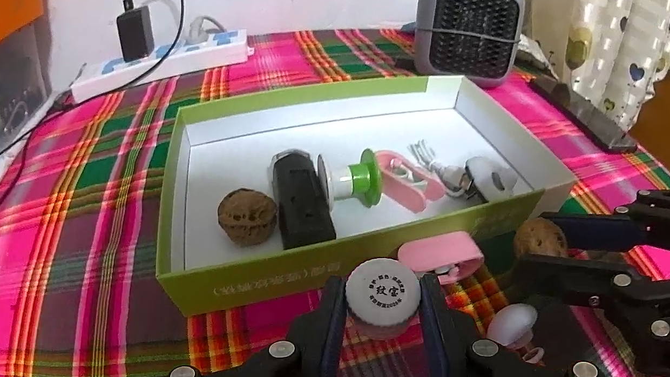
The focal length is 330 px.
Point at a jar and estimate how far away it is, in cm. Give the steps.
Position in the image: (384, 304)
Edge pixels: (377, 258), (391, 335)
Size in pixels = sqrt((391 - 377)**2 + (335 - 258)**2) = 78 px
Real size ~ 2.8 cm
Depth = focal length * real size / size in pixels = 330 * 2.8 / 78 = 11.8 cm
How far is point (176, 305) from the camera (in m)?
0.13
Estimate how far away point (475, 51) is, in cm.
32.5
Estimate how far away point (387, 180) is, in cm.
20.1
